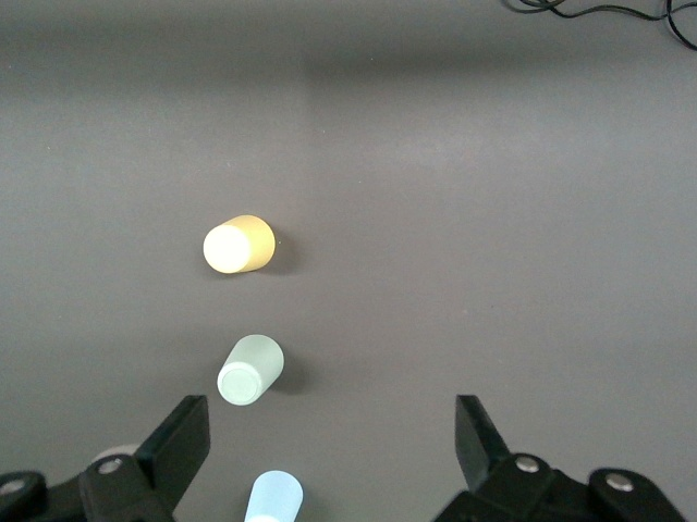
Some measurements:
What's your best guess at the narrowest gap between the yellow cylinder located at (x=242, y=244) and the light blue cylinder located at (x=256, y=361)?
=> 101 mm
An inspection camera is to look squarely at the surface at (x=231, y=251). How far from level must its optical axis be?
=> 81 degrees
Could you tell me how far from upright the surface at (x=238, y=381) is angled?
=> 89 degrees
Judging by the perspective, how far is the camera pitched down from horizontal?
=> 82 degrees
